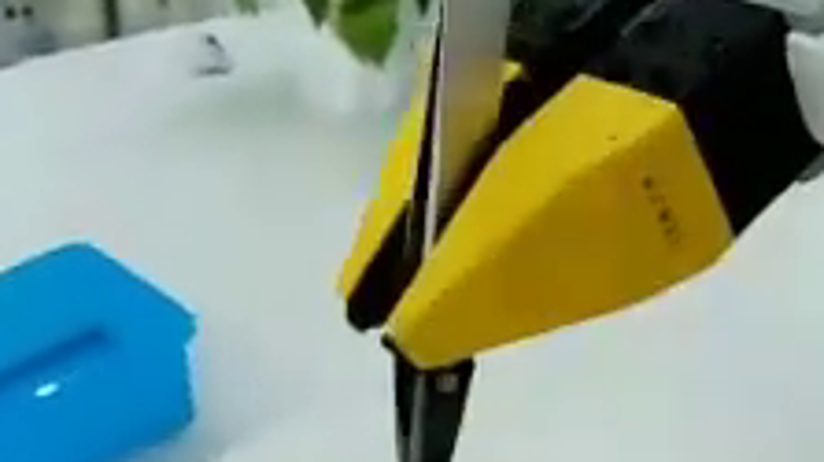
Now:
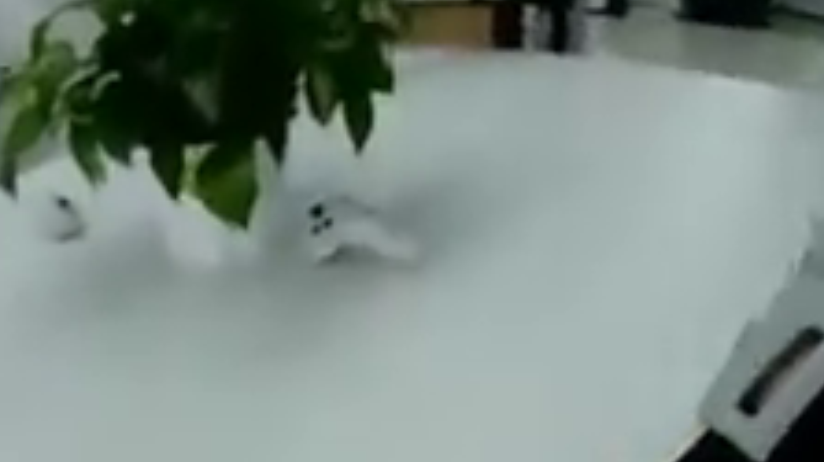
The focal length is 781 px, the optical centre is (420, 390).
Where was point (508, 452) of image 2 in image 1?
hidden
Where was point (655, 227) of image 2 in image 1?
hidden
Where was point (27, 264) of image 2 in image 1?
[168, 88]
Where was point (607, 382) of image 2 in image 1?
hidden
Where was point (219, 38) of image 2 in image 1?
out of view
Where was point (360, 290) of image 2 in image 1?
hidden
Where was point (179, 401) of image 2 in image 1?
[279, 192]
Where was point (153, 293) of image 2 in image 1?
[279, 119]
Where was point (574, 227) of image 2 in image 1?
hidden
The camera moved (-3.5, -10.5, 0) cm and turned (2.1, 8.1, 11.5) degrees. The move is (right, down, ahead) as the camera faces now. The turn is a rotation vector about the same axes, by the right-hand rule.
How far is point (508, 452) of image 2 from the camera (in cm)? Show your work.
Match in image 1: hidden, so can't triangulate
Depth by eye ≈ 49.5 cm
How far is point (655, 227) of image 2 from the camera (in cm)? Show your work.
Match in image 1: hidden, so can't triangulate
Depth by eye ≈ 78.6 cm
